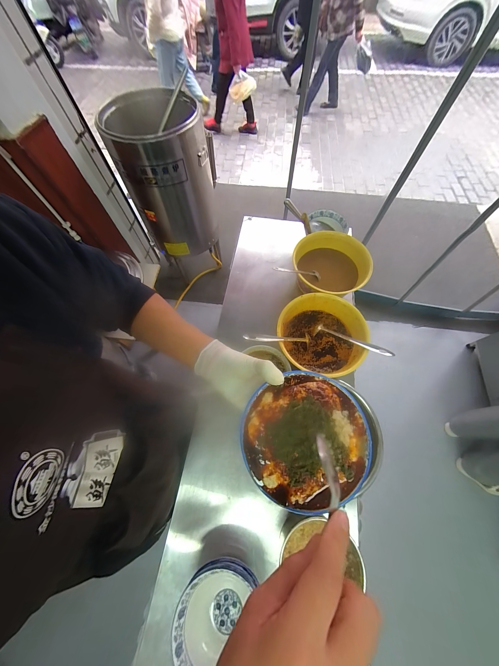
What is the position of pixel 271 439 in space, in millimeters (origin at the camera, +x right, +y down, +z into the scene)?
(28, 139, 300)

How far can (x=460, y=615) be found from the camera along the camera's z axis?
127.8 cm

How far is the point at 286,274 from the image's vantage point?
0.933 meters

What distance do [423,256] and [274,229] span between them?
1.267 meters

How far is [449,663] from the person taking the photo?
124.2cm

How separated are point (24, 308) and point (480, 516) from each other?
2.289 m

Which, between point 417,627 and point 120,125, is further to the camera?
point 417,627

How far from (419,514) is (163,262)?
8.587ft

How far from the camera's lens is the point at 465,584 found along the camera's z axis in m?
1.332

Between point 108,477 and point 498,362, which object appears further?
point 498,362

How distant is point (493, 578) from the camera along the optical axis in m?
1.279

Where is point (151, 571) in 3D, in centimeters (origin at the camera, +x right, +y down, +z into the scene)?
(-58.3, 141.1, 136.0)

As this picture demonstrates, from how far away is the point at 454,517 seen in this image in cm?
146.8

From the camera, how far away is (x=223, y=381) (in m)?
0.392

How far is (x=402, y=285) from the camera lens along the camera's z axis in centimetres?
166.8

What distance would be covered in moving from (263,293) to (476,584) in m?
2.048

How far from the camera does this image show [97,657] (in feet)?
3.602

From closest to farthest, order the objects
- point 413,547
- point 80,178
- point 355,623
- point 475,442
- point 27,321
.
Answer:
point 355,623 < point 27,321 < point 80,178 < point 475,442 < point 413,547

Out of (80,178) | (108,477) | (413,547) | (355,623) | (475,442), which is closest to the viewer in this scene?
(355,623)

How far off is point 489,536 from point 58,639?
239.3cm

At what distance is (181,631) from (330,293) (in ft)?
2.823

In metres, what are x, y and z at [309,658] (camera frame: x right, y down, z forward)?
(0.032, 0.176, 0.124)

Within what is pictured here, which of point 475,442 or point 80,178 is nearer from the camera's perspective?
point 80,178
